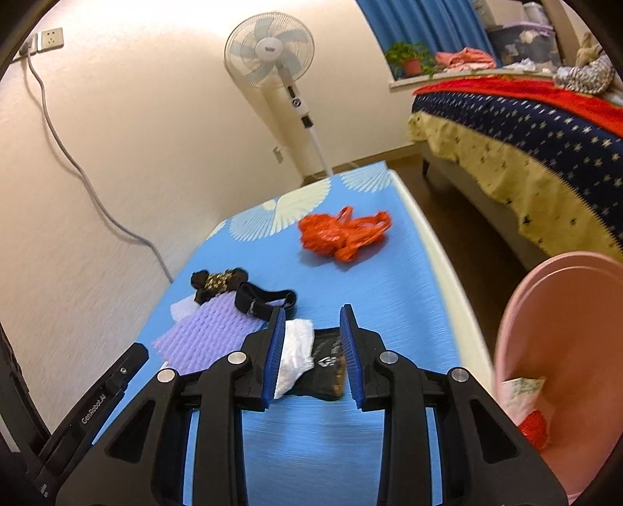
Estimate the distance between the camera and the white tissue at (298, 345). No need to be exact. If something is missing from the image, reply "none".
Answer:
19 centimeters
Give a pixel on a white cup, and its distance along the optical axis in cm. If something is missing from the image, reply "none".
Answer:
none
